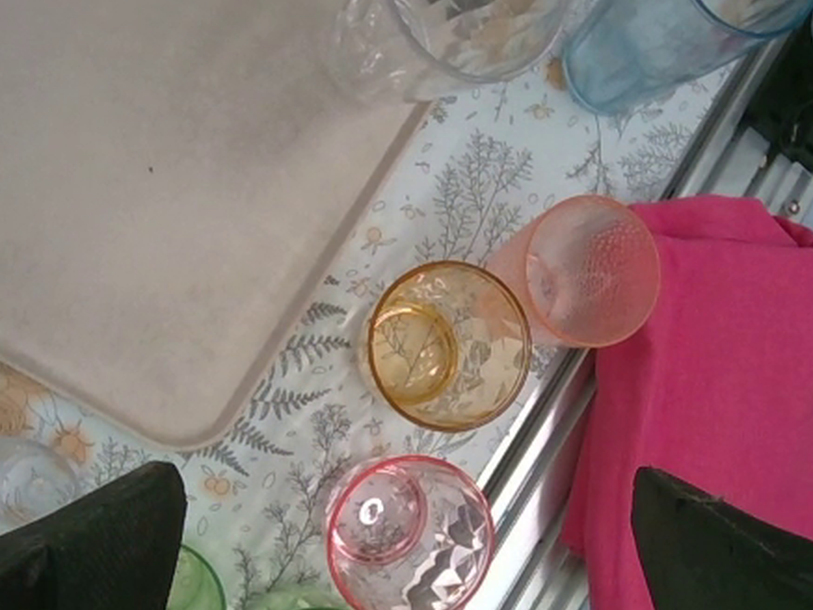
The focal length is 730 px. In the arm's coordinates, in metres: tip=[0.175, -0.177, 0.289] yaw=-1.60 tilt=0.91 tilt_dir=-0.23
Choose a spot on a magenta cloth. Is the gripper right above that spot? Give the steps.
Magenta cloth: pixel (730, 395)
Where the gripper would land: (293, 428)
Gap right in the image: about 0.259 m
Gap up in the image: about 0.019 m
Image right, in the arm's axes = (cos(yaw), sin(yaw)) = (cos(-1.60), sin(-1.60)) = (-0.029, -1.000)
Image up, in the arm's axes = (-sin(yaw), cos(yaw)) = (1.000, -0.029)
Move = gap right * image right + gap up * image up = 0.259 * (-0.029, -1.000) + 0.019 * (1.000, -0.029) = (0.011, -0.260) m
Target = tip + move = (0.175, -0.177) + (0.011, -0.260) = (0.186, -0.437) m
Distance to move = sqrt(0.011^2 + (-0.260)^2) = 0.260 m
Lined up (within 0.02 m)? 0.260 >= 0.02, so no
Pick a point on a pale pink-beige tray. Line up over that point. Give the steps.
Pale pink-beige tray: pixel (90, 149)
Where the gripper would land: (293, 428)
Gap right in the image: about -0.112 m
Gap up in the image: about 0.154 m
Image right, in the arm's axes = (cos(yaw), sin(yaw)) = (cos(-1.60), sin(-1.60)) = (-0.029, -1.000)
Image up, in the arm's axes = (-sin(yaw), cos(yaw)) = (1.000, -0.029)
Move = gap right * image right + gap up * image up = -0.112 * (-0.029, -1.000) + 0.154 * (1.000, -0.029) = (0.157, 0.108) m
Target = tip + move = (0.175, -0.177) + (0.157, 0.108) = (0.332, -0.069) m
Distance to move = sqrt(0.157^2 + 0.108^2) = 0.191 m
Already lined up (within 0.02 m)? 0.191 >= 0.02, so no
